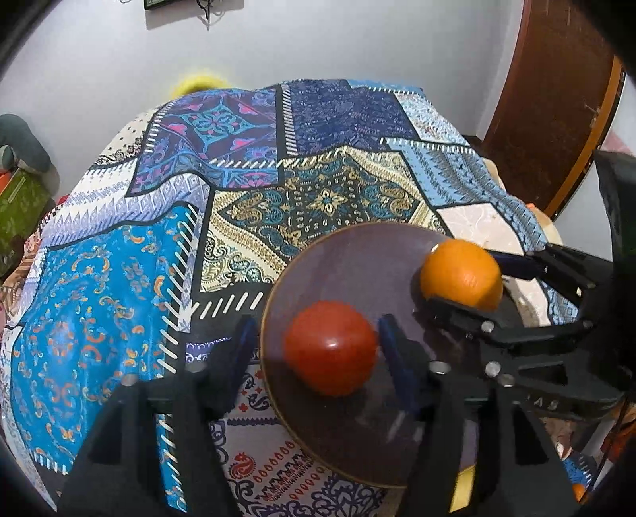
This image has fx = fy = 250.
the patchwork bedspread at pixel (191, 223) depth from viewpoint: 18.6 cm
nearer item, the dark brown plate at pixel (358, 263) vs the orange at pixel (461, 275): the orange
depth order the red tomato at pixel (331, 352) vs point (197, 392) - farther: the red tomato at pixel (331, 352)
